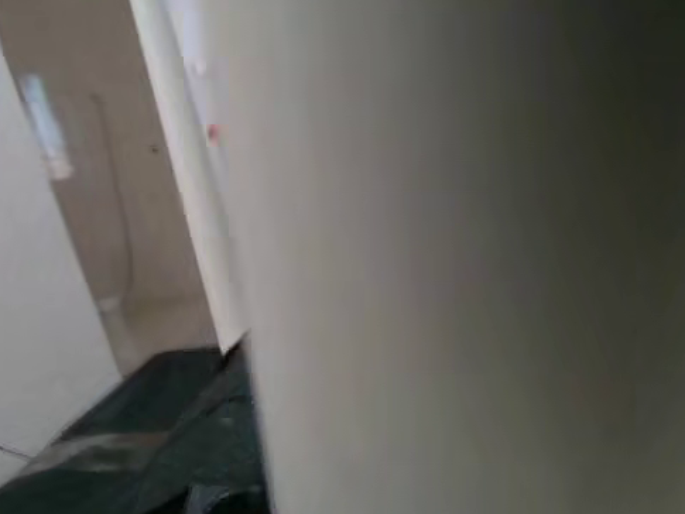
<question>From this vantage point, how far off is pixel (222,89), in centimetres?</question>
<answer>Looks like 4.9 cm.</answer>
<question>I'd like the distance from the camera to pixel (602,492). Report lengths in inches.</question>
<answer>2.2 in.</answer>
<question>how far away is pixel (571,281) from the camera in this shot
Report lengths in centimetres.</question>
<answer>4.5 cm from the camera.</answer>
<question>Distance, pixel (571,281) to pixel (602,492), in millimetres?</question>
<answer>Estimated: 26 mm.</answer>
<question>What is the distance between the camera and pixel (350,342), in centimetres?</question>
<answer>5.2 cm, roughly.</answer>
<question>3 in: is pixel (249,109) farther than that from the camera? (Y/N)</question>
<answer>N.</answer>
